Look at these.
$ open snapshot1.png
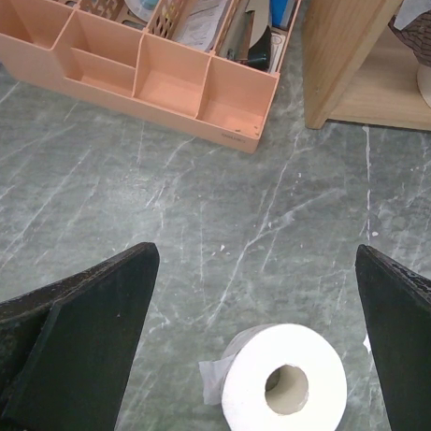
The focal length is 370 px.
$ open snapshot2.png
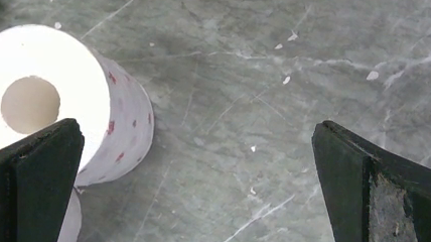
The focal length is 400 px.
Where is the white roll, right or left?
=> left
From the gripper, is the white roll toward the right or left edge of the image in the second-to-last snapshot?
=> right
